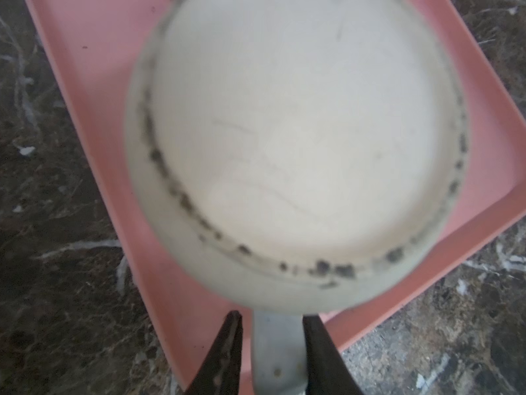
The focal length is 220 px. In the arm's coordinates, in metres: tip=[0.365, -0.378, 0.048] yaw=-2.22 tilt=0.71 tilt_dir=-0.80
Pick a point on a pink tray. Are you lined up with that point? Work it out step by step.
Pink tray: pixel (94, 35)
Spot straight below the gripper: (270, 325)
Gap right in the image ≈ -0.109 m
Gap up in the image ≈ 0.155 m
Image right, in the arm's axes = (cos(yaw), sin(yaw)) = (cos(-2.22), sin(-2.22)) = (-0.605, -0.797)
Image up, in the arm's axes = (-sin(yaw), cos(yaw)) = (0.797, -0.605)
Move = gap right × image right + gap up × image up = -0.109 × (-0.605, -0.797) + 0.155 × (0.797, -0.605) = (0.189, -0.007) m
Goal = tip + move = (0.365, -0.378) + (0.189, -0.007) = (0.554, -0.385) m
Length of the move = √(0.189² + (-0.007)²) = 0.189 m
Lined up (within 0.02 m)? 0.189 ≥ 0.02, so no
